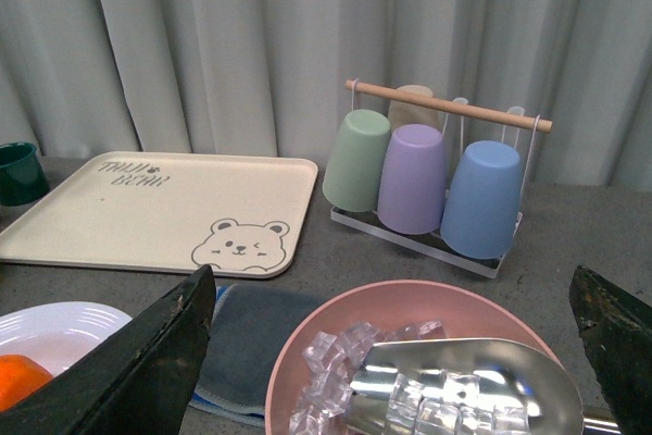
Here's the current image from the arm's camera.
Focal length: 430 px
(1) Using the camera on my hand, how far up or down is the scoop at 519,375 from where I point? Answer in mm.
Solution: down by 183 millimeters
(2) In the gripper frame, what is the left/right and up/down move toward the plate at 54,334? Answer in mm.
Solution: left by 293 millimeters, down by 268 millimeters
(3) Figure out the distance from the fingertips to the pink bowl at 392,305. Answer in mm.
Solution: 275 millimeters
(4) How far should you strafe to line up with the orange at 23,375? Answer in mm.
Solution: left by 265 millimeters
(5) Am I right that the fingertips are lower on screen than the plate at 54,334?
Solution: no
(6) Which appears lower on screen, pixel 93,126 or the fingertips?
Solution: the fingertips
